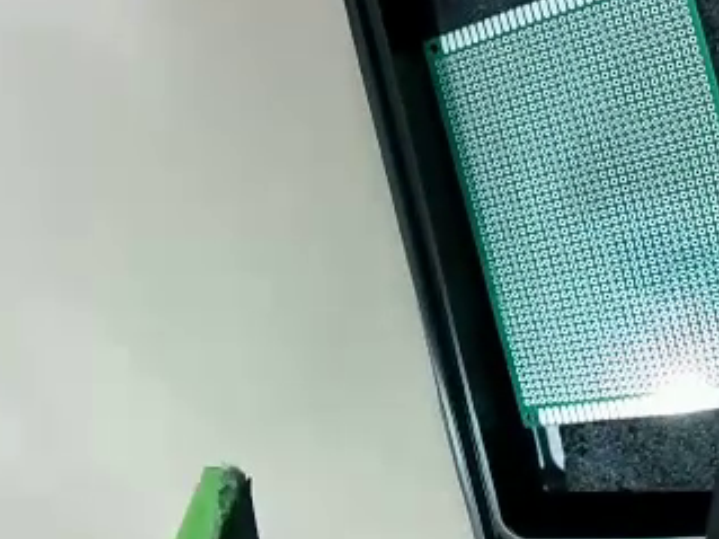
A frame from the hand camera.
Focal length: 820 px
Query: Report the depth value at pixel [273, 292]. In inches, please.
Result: 11.7 in
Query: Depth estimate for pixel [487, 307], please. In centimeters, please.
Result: 23.6 cm
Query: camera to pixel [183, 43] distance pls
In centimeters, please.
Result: 29.8 cm
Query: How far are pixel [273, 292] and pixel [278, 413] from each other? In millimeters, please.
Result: 49 mm
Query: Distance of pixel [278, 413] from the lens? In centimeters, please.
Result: 30.9 cm
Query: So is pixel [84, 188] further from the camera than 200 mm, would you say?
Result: Yes
